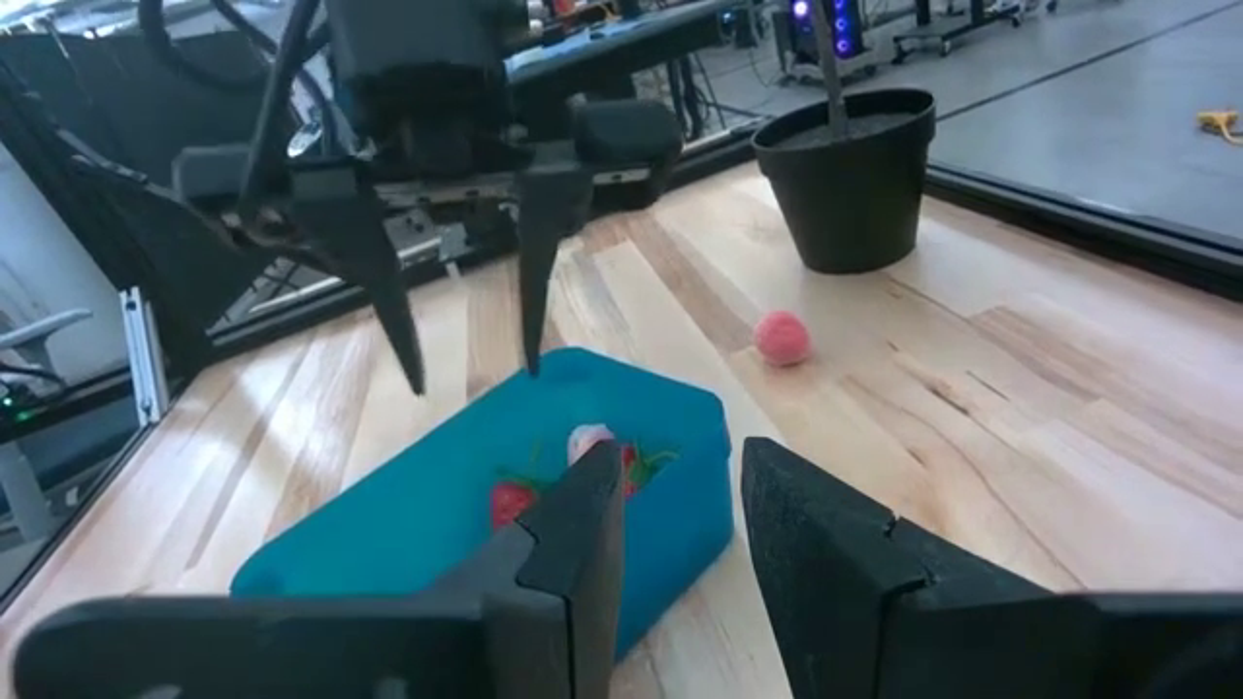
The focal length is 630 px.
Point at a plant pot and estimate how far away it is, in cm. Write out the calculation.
Position in the image: (847, 183)
Endpoints: (779, 203), (924, 166)
Size in the image = √((924 - 779)² + (203 - 166)²) = 150 px
Physical size ≈ 9.5 cm
Depth = focal length · physical size / size in the image = 630 · 9.5 / 150 = 39.9 cm
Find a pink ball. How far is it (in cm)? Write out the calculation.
Position in the image: (783, 340)
Endpoints: (782, 311), (782, 366)
Size in the image = 366 - 311 = 55 px
Physical size ≈ 3.3 cm
Depth = focal length · physical size / size in the image = 630 · 3.3 / 55 = 37.8 cm
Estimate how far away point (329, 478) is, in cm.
42.9
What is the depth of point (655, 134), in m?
0.25
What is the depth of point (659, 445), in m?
0.31
